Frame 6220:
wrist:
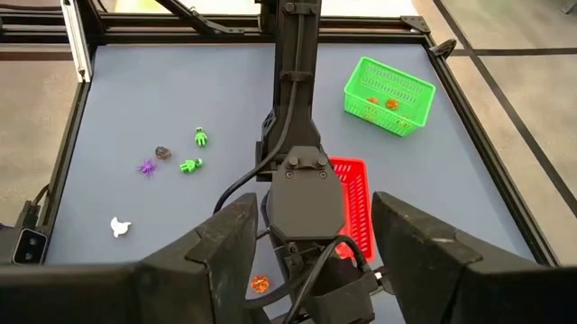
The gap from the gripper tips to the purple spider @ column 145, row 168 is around 16.8 inches.
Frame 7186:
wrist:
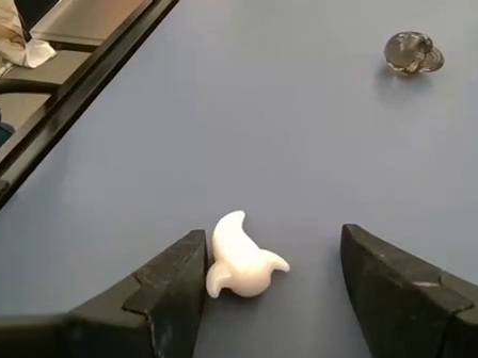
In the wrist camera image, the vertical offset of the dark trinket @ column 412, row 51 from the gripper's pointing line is 2.4 inches up.
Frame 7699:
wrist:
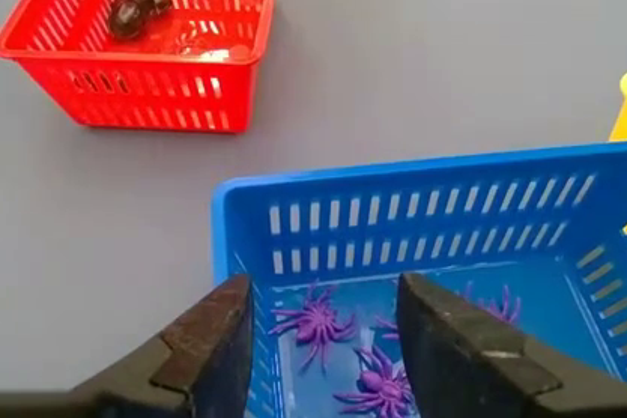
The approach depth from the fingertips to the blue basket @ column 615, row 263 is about 2.6 inches.
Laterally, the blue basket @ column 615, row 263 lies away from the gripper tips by 4.5 inches right.
